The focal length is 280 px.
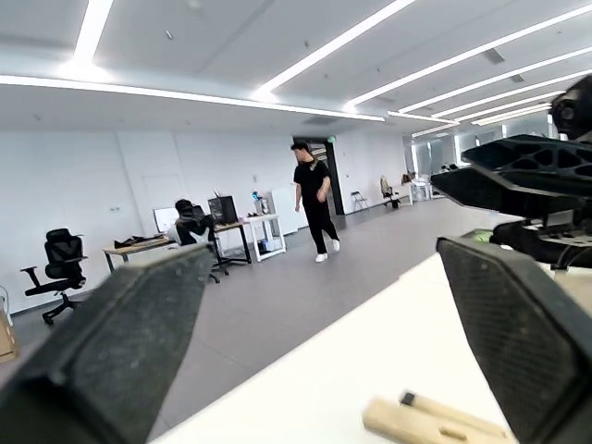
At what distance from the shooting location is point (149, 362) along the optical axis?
62 mm

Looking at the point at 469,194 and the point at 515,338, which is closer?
the point at 515,338

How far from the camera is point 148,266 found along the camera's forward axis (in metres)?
0.07

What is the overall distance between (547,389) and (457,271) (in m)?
0.04

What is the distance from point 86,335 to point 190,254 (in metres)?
0.03

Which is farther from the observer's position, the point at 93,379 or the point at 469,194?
the point at 469,194

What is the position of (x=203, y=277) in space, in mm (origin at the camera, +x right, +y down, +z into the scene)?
(-31, 12, 85)

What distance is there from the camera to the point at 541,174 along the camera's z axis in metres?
0.15

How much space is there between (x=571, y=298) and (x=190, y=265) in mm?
87

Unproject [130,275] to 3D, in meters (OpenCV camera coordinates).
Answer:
(-0.039, 0.008, 0.063)

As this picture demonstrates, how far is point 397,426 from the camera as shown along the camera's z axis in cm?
31.6

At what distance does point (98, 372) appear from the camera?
51 mm

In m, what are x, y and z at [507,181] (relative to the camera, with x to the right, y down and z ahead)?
(0.113, -0.031, 0.158)

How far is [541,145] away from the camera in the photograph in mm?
153

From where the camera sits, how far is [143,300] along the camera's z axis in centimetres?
6.2

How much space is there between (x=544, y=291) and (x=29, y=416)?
0.09 metres

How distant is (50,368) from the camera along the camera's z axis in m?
0.04

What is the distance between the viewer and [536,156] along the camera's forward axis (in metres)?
0.15
